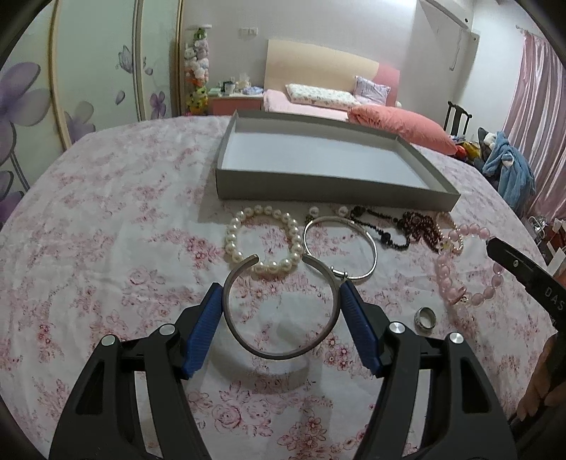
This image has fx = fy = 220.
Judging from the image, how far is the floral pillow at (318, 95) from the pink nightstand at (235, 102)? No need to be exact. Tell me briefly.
Around 727 mm.

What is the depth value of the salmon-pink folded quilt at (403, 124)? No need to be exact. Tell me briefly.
Looks like 1066 mm.

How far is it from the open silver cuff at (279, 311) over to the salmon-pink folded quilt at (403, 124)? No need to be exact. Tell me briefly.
I get 1375 mm.

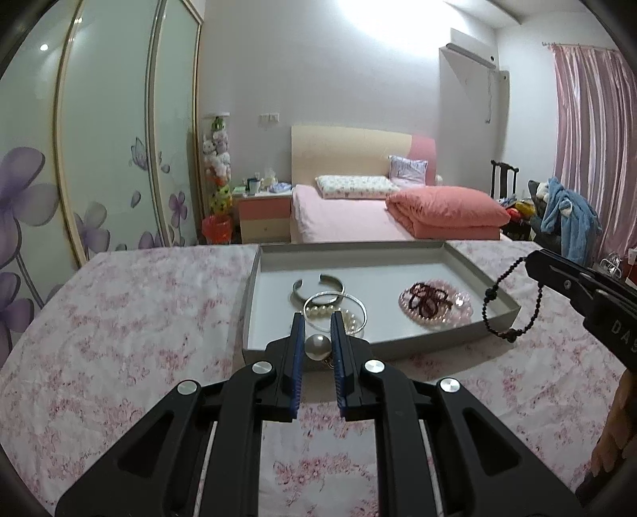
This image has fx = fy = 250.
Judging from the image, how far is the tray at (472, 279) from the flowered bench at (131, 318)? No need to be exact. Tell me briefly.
Around 491 mm.

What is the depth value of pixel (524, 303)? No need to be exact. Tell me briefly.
Looks like 286 mm.

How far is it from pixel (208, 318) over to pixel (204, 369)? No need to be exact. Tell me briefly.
I get 76 mm.

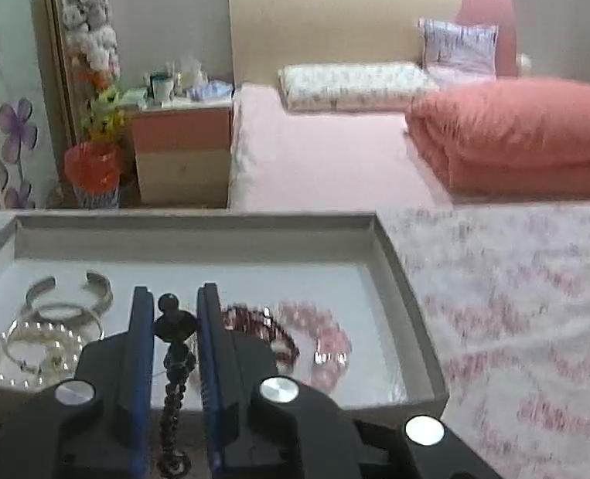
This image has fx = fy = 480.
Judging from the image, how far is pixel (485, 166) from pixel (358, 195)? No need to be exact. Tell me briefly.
Around 358 mm.

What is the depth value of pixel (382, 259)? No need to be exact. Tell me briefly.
Looks like 374 mm.

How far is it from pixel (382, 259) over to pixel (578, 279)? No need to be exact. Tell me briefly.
I get 190 mm.

